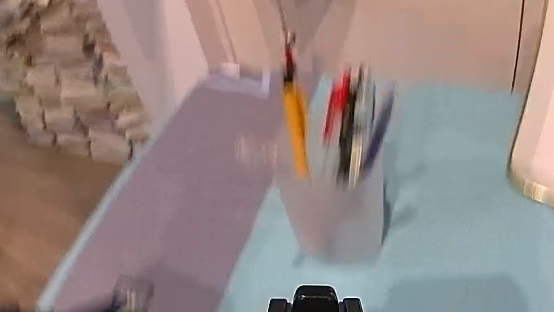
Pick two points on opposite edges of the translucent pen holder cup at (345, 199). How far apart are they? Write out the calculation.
Actual size ≈ 6.8 cm
Endpoints: (282, 199), (384, 199)
Size in the image = 384 − 282 = 102 px
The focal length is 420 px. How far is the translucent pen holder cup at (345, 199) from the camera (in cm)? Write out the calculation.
Depth = focal length × actual size ÷ size in the image = 420 × 6.8 ÷ 102 = 28.0 cm
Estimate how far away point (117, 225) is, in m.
0.38
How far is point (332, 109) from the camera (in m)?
0.27
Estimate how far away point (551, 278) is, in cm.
27.1
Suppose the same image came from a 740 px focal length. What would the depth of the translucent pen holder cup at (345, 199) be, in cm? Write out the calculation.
Depth = focal length × actual size ÷ size in the image = 740 × 6.8 ÷ 102 = 49.3 cm
